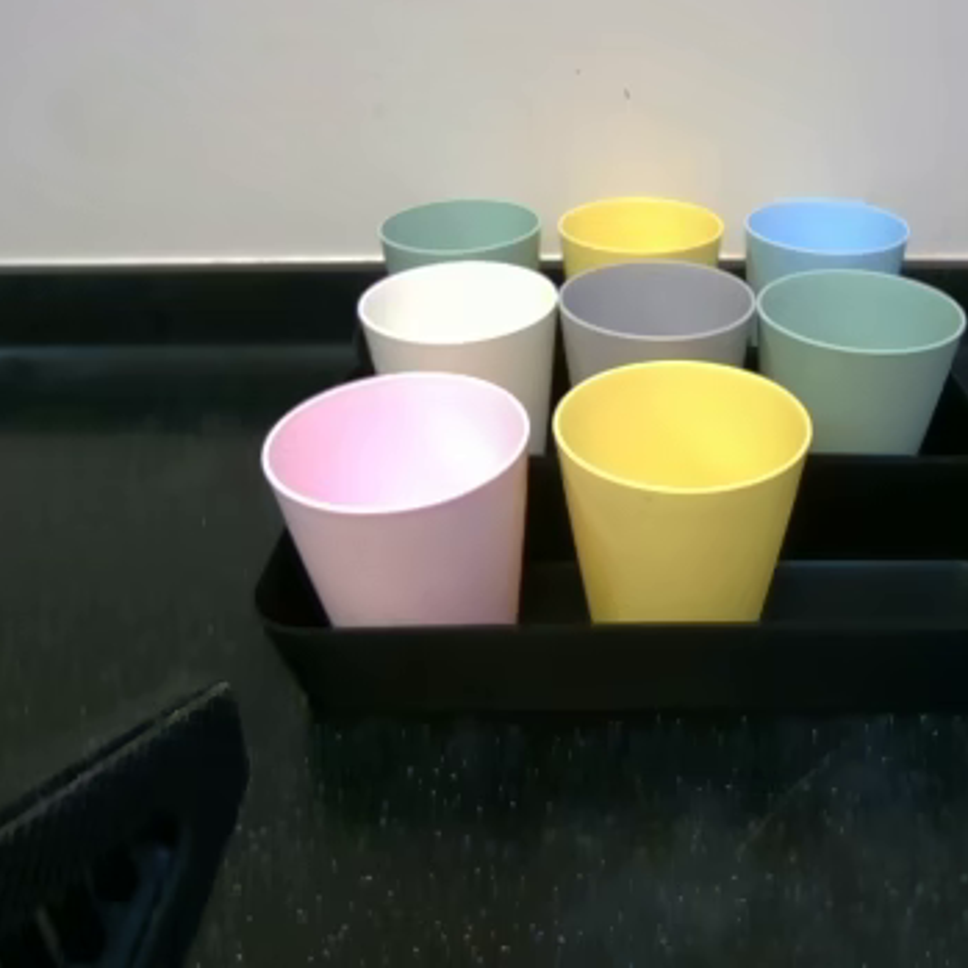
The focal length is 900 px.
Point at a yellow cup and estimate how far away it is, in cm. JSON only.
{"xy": [680, 431], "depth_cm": 29.8}
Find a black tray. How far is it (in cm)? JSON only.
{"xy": [933, 522], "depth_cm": 33.1}
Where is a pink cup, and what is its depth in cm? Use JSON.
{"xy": [398, 467], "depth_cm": 29.4}
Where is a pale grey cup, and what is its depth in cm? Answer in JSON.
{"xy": [650, 312], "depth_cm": 36.7}
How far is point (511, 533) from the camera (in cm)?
26.3
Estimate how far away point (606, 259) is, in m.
0.38
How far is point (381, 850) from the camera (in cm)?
24.4
